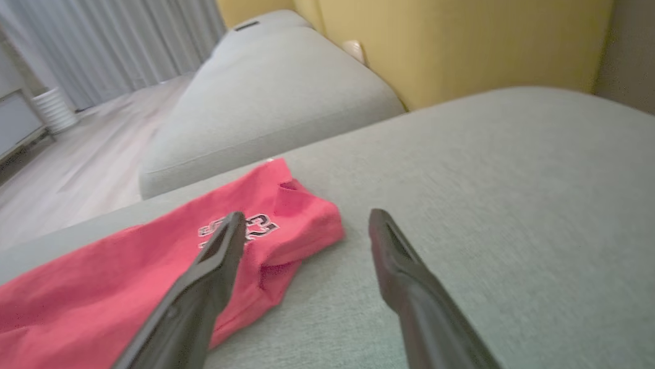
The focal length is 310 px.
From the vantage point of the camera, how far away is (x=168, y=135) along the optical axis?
63.2 cm

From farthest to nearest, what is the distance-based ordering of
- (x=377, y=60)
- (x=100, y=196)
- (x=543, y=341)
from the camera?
1. (x=100, y=196)
2. (x=377, y=60)
3. (x=543, y=341)

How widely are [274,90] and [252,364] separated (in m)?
0.583

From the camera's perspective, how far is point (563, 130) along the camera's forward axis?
0.303m

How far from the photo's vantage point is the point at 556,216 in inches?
8.54

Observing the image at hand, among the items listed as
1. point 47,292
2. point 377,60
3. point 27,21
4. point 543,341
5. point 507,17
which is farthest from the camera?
point 27,21

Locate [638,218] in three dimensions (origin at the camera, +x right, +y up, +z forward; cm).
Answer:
(20.1, -2.2, 20.3)

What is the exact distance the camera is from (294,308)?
0.195 meters

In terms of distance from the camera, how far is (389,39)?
0.628m

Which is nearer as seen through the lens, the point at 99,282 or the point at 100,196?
the point at 99,282

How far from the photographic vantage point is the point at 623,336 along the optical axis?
15.1cm

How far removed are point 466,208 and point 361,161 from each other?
4.79 inches

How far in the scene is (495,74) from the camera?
1.665 feet

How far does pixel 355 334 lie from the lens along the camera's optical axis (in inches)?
6.91

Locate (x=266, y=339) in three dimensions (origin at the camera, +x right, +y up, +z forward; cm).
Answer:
(-3.7, -9.6, 18.2)

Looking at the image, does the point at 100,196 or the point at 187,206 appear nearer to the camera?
the point at 187,206

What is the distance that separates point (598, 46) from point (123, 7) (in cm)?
379.6

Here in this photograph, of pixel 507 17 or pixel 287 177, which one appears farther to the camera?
pixel 507 17

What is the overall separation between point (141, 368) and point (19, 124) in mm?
3162

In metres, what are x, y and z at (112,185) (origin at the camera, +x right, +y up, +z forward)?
(-1.030, -0.003, 1.373)

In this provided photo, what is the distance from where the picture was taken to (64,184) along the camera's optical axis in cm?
155.3

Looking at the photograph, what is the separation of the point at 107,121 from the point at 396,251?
3.154 meters

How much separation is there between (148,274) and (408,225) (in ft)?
0.662
